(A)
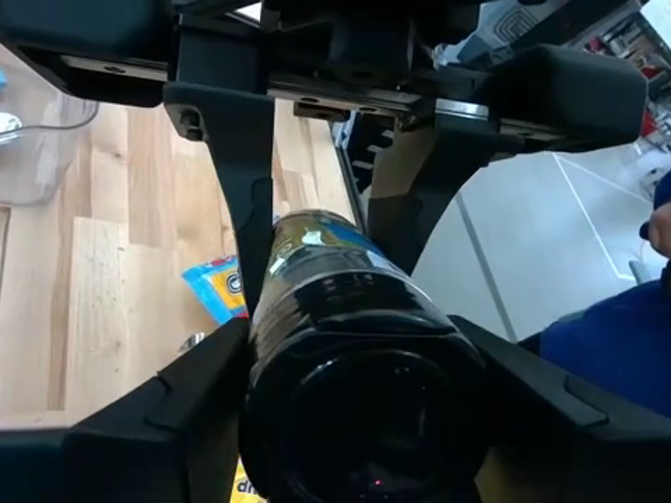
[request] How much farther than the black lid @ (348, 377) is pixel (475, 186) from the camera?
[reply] 274.6 cm.
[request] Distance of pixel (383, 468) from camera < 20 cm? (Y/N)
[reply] Y.
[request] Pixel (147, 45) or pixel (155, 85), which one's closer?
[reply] Pixel (147, 45).
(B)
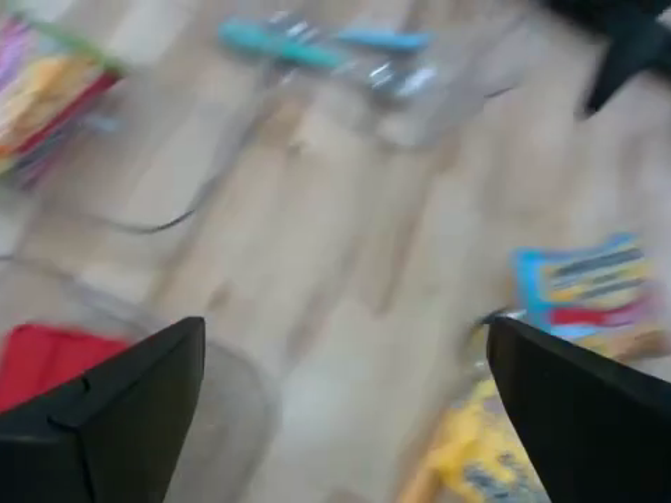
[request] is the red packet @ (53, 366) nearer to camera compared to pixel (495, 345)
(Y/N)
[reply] N.
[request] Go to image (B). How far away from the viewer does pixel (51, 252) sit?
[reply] 30.7 cm.
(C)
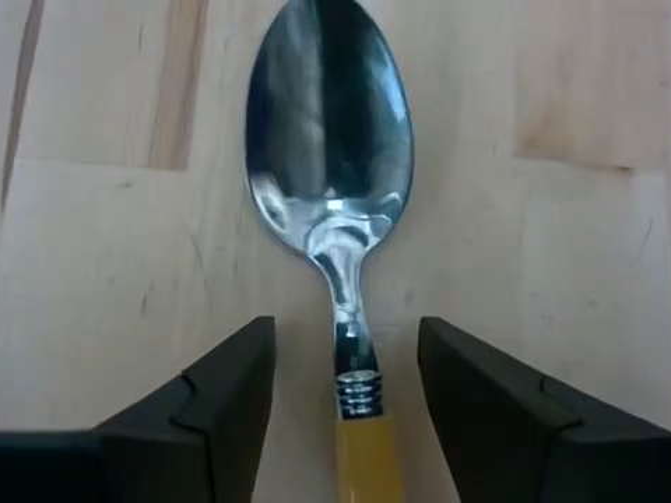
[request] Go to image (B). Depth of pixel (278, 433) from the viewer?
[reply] 31.9 cm.
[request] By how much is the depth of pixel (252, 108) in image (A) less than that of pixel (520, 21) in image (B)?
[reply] 41.4 cm.
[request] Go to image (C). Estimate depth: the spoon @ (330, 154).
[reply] 10.6 cm.
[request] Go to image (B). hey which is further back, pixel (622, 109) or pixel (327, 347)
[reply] Pixel (622, 109).
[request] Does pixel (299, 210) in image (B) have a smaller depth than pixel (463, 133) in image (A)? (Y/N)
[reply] N.
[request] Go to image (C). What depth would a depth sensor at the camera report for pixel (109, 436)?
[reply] 3.4 cm.
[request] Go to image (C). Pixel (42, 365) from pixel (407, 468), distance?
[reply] 8.9 cm.
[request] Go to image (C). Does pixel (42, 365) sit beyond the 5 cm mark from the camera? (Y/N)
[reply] Y.
